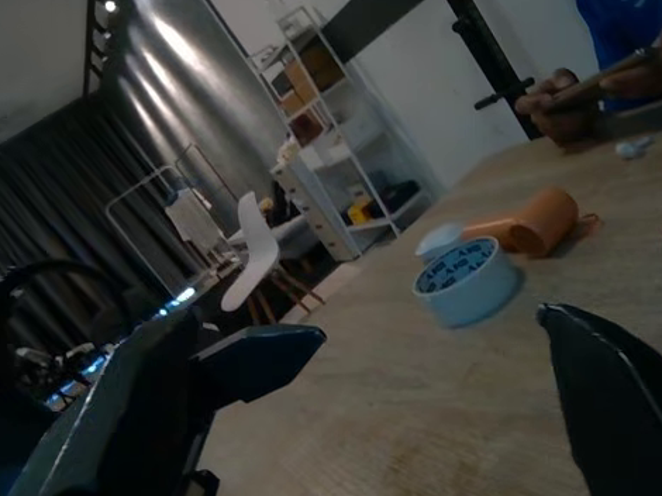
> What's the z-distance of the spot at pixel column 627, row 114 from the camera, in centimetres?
Roughly 66.3 centimetres.
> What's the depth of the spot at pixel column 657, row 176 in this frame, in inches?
Somewhere near 19.2 inches.
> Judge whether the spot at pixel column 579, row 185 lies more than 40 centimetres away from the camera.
Yes
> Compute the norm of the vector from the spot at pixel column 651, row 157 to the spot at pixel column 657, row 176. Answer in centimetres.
Looks like 5.0 centimetres.
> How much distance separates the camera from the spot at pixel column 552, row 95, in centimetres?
65.0 centimetres from the camera.
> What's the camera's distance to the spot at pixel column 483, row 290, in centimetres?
That's 46.1 centimetres.
